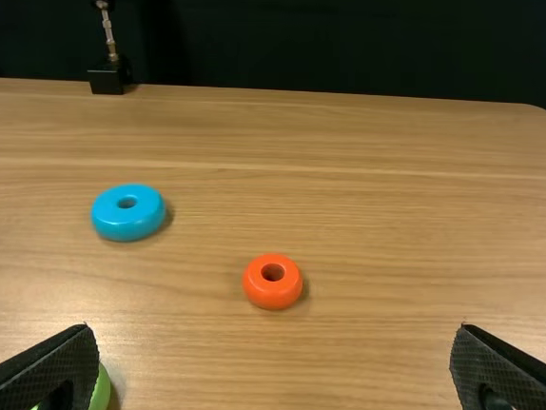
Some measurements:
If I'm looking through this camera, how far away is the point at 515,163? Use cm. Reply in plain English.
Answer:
It's about 45.7 cm away.
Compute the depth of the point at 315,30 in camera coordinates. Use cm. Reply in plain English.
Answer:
Estimated at 65.5 cm.
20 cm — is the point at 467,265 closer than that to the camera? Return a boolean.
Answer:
False
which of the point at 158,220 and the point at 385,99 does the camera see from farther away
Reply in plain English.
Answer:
That's the point at 385,99.
